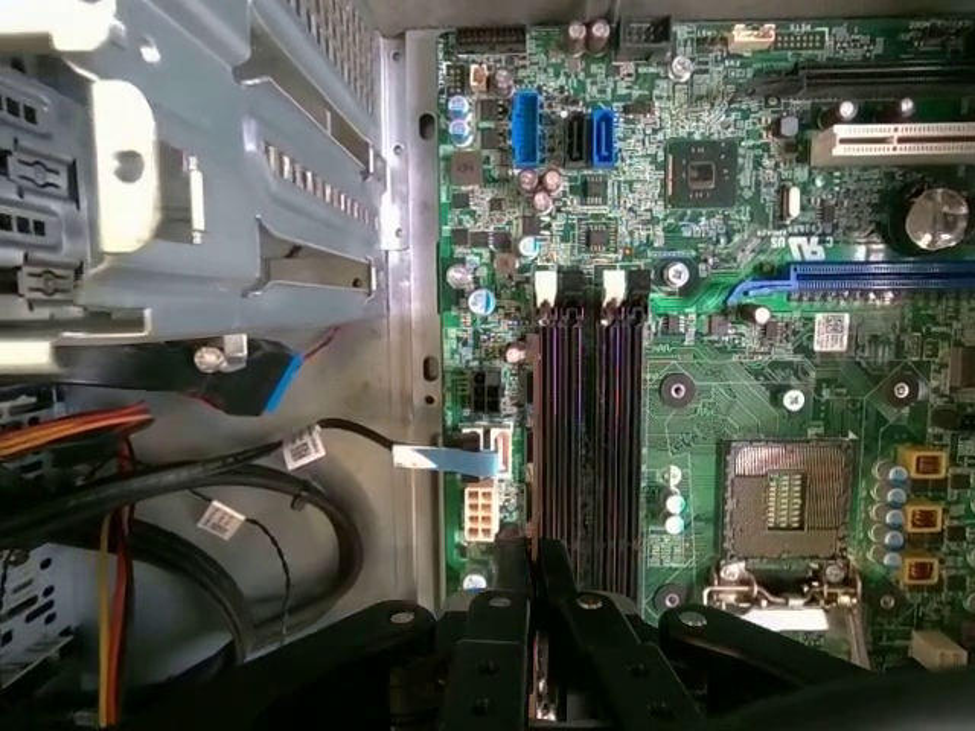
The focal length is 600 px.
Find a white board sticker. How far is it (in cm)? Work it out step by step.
Pixel: (831, 334)
Opposite edges: (831, 312), (831, 352)
Size in the image = 352 − 312 = 40 px
Physical size ≈ 1.3 cm
Depth = focal length × physical size / size in the image = 600 × 1.3 / 40 = 19.5 cm
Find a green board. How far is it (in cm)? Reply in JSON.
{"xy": [716, 399], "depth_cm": 20.5}
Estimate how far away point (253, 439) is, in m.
0.222
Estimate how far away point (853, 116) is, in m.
0.185
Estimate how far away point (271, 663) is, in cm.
9.1
